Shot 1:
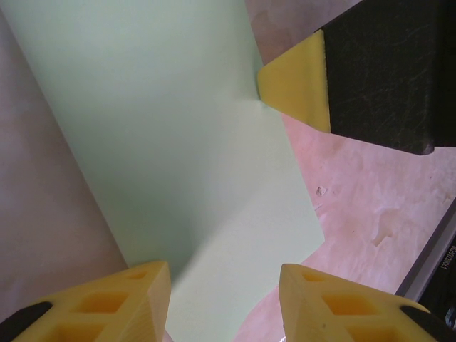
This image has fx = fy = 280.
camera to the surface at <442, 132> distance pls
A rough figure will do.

~7 cm.

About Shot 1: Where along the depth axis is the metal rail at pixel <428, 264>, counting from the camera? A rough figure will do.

~30 cm.

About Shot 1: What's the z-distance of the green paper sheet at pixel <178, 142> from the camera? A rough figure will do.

~11 cm.

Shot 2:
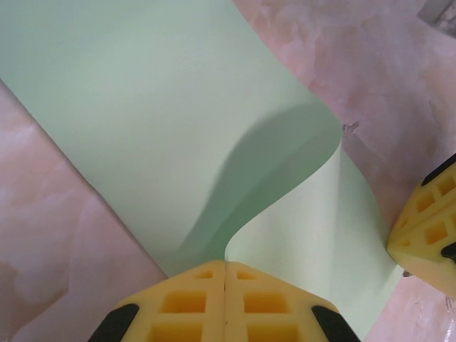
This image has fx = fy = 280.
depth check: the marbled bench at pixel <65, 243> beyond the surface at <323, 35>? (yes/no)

No.

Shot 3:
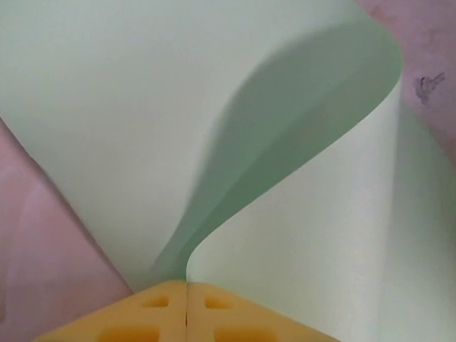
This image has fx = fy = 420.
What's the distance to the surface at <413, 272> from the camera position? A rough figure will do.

~13 cm.

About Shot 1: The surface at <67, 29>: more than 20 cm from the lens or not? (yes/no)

No.

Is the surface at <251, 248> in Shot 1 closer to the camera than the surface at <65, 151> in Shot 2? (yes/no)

No.

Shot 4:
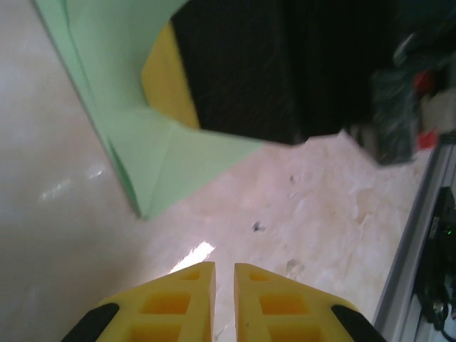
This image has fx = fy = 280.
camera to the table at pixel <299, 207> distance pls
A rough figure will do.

~19 cm.

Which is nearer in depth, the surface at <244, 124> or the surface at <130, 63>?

The surface at <244, 124>.

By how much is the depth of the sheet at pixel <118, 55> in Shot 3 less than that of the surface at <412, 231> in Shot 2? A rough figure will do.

3 cm.

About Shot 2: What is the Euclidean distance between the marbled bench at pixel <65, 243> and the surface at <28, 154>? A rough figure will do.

~3 cm.

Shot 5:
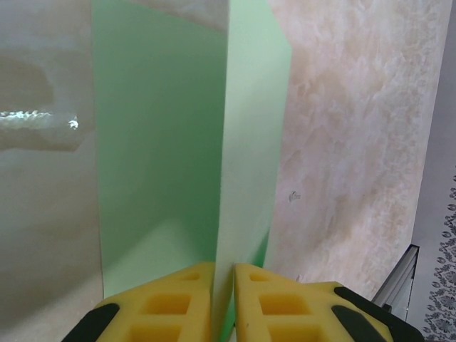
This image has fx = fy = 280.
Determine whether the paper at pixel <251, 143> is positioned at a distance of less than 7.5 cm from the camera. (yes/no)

No.

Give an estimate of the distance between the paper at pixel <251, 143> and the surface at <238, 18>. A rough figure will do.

~6 cm.

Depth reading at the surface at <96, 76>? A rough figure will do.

~9 cm.

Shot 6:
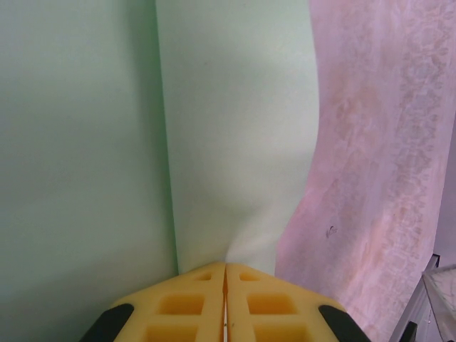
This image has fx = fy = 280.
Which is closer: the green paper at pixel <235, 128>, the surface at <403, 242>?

The green paper at pixel <235, 128>.

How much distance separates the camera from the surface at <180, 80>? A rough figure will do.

~7 cm.

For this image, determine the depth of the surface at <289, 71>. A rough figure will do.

~10 cm.

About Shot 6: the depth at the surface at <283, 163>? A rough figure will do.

~11 cm.

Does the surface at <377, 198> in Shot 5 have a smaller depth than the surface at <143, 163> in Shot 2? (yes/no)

No.

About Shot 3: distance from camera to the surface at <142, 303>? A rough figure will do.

~8 cm.

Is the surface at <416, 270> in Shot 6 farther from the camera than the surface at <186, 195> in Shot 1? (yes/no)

Yes.

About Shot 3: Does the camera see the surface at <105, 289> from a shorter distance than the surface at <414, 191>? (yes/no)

Yes.

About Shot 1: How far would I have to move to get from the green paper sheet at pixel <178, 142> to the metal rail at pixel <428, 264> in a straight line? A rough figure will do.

~32 cm.

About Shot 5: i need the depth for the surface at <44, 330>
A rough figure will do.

~9 cm.

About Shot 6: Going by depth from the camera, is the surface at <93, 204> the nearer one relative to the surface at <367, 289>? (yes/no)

Yes.

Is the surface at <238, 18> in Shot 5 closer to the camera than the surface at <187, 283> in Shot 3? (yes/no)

No.

